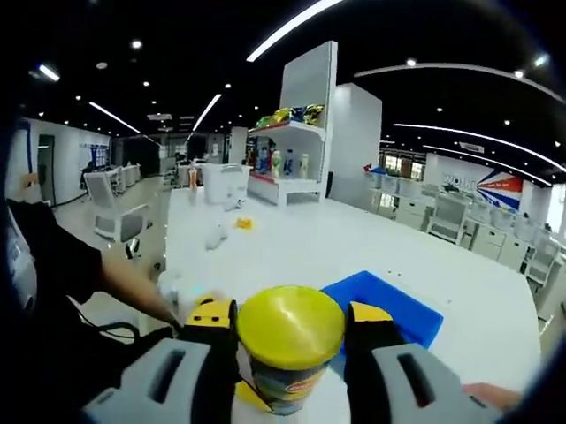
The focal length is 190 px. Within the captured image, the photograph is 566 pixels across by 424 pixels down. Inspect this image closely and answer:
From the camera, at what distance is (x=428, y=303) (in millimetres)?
356

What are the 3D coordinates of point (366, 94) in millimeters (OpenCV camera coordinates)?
(1382, -2221, 2770)

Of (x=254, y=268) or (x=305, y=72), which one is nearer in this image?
(x=254, y=268)

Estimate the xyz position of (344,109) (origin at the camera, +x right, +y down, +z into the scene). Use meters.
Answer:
(0.851, -1.688, 2.645)

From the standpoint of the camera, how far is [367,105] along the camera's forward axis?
2842 mm

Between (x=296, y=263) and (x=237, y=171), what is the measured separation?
76.3cm

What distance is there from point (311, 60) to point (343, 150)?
1.72 m

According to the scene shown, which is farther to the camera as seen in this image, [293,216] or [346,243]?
[293,216]

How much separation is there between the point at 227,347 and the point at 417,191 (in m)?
2.76

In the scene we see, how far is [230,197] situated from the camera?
111.9 cm

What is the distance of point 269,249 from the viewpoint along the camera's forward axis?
619mm

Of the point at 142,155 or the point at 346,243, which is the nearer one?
the point at 346,243

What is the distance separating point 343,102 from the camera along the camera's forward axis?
2.64m

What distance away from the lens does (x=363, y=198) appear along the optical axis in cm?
284.8

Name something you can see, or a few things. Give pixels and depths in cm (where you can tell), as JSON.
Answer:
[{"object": "blue box", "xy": [390, 304], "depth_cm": 32.8}, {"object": "white table", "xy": [301, 252], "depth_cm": 62.1}, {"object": "yellow lid", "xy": [290, 325], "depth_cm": 8.3}, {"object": "can", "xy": [281, 390]}]

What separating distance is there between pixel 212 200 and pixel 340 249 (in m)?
0.81

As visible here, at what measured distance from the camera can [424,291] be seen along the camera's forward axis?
0.41m

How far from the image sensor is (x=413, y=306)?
28.3 centimetres
